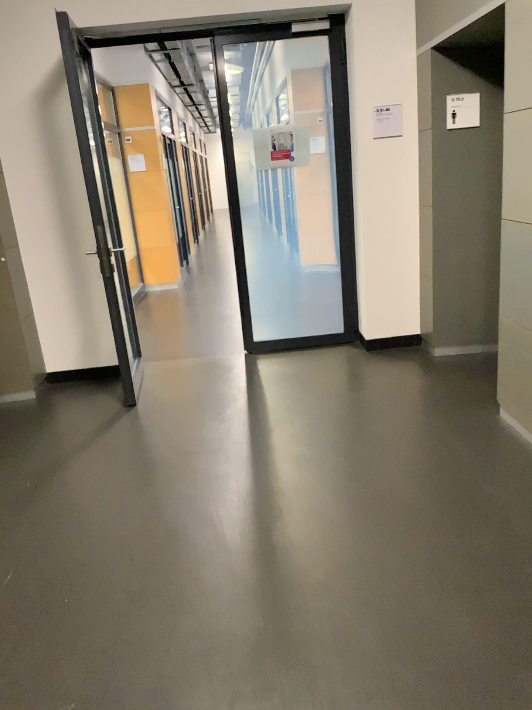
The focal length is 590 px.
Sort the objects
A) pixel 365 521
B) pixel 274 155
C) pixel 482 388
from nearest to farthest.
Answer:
pixel 365 521
pixel 482 388
pixel 274 155

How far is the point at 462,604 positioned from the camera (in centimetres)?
196

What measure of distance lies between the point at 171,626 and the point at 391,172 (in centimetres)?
344

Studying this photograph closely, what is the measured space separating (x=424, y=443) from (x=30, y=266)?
3047 mm

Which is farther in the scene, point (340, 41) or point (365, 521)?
point (340, 41)

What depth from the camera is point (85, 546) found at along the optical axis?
8.13 feet

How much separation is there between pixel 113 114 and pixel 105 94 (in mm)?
157

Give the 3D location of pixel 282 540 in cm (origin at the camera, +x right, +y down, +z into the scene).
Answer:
(7, 79, 239)

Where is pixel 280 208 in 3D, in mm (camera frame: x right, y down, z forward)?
(119, -1093, 4617)

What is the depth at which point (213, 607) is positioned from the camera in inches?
81.1

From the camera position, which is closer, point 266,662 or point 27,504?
point 266,662

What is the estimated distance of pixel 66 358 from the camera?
459 cm

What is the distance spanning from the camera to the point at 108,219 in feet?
12.3

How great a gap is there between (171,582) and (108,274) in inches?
84.0

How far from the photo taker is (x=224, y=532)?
248cm

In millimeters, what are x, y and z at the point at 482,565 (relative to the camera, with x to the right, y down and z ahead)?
(789, 792, 2131)

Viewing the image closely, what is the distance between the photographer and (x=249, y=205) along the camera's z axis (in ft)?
15.2

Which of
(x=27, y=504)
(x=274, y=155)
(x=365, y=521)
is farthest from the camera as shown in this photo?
(x=274, y=155)

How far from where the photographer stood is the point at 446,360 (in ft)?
14.1

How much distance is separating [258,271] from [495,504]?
2.93 m

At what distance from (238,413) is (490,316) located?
204 centimetres

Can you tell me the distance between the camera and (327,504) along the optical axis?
8.57 ft

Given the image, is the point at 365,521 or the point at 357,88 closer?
the point at 365,521
